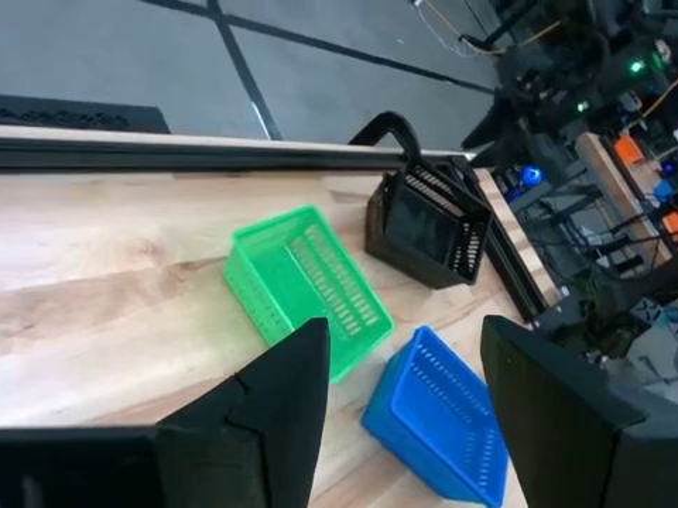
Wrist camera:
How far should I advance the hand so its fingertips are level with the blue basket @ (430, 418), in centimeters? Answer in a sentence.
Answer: The forward offset of the blue basket @ (430, 418) from the gripper's fingertips along the approach axis is 31.0 cm.
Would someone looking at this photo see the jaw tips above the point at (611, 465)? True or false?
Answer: True.
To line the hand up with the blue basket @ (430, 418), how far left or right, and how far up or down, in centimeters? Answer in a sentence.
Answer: Centering the claw on the blue basket @ (430, 418) means moving it 6.1 cm right and 27.6 cm down.
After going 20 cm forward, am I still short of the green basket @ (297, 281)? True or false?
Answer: true
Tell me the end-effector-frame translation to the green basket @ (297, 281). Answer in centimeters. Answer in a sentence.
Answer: The hand-frame displacement from the fingertips to the green basket @ (297, 281) is 8.0 cm left, 13.1 cm down and 34.6 cm forward.
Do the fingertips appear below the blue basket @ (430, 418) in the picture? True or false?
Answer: False.
